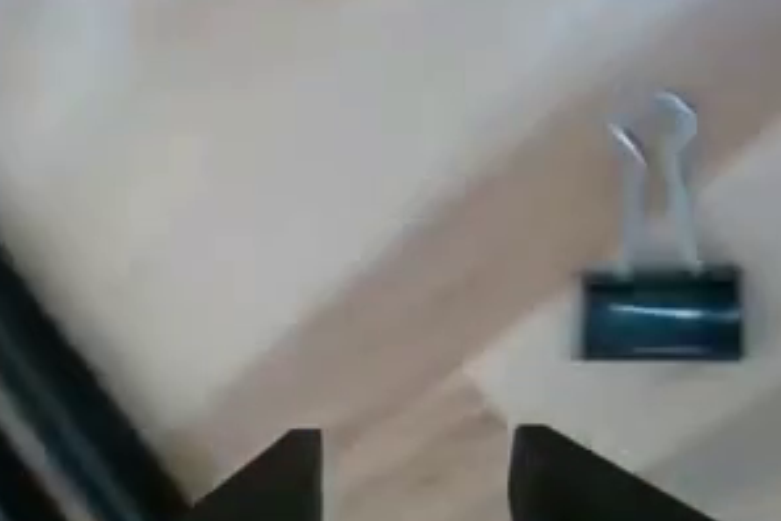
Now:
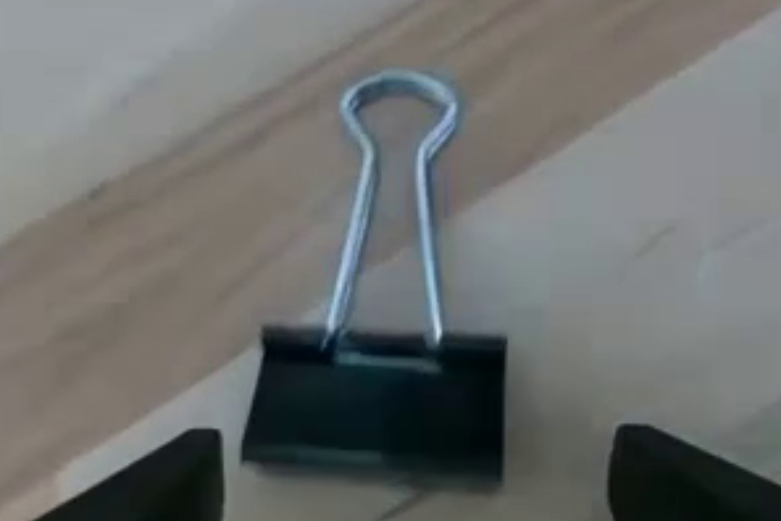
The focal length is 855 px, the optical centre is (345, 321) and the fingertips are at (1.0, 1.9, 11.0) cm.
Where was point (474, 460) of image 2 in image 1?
[722, 345]
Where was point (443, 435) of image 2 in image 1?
[702, 331]
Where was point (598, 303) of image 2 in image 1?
out of view
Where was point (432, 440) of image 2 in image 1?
[696, 335]
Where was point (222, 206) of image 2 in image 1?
[544, 197]
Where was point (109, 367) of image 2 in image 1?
[483, 300]
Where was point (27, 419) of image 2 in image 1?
[434, 332]
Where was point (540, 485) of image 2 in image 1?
[768, 355]
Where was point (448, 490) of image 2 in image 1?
[707, 364]
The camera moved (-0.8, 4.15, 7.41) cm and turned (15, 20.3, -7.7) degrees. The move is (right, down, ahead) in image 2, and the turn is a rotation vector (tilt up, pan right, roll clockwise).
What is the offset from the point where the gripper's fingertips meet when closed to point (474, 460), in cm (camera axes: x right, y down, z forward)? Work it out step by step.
Match in image 1: (722, 345)
Lens distortion: small
Corrected for the turn = (722, 345) rotated by (-15, -20.3, 7.7) degrees = (385, 595)
Parallax in y = 595 - 460 = 135 px
Pixels from centre = 595 - 321 = 274 px
Depth = (focal length * move down - pixels from centre * move ahead) / parallax = (855 * 4.15 - 274 * 7.41) / 135 = (3548.25 - 2030.34) / 135 = 1517.91 / 135 = 11.2 cm
Right of the camera = (x - centre x) * depth / focal length = (474 - 345) * 11.2 / 855 = 1.7 cm
Down from the camera = (y - centre y) * depth / focal length = (460 - 321) * 11.2 / 855 = 1.8 cm
Offset = (right, down, depth) - fingertips = (1.7, 1.8, 11.2) - (1.0, 1.9, 11.0) = (0.7, -0.1, 0.2) cm
Is that point where the fingertips would close? yes
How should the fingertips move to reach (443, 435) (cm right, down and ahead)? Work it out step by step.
Match in image 1: (702, 331)
Lens distortion: small
Corrected for the turn = (702, 331) rotated by (-15, -20.3, 7.7) degrees = (368, 580)
Parallax in y = 580 - 435 = 145 px
Pixels from centre = 580 - 321 = 259 px
Depth = (focal length * move down - pixels from centre * move ahead) / parallax = (855 * 4.15 - 259 * 7.41) / 145 = (3548.25 - 1919.19) / 145 = 1629.06 / 145 = 11.2 cm
Right of the camera = (x - centre x) * depth / focal length = (443 - 345) * 11.2 / 855 = 1.3 cm
Down from the camera = (y - centre y) * depth / focal length = (435 - 321) * 11.2 / 855 = 1.5 cm
Offset = (right, down, depth) - fingertips = (1.3, 1.5, 11.2) - (1.0, 1.9, 11.0) = (0.3, -0.4, 0.2) cm
Is that point where the fingertips would close? yes
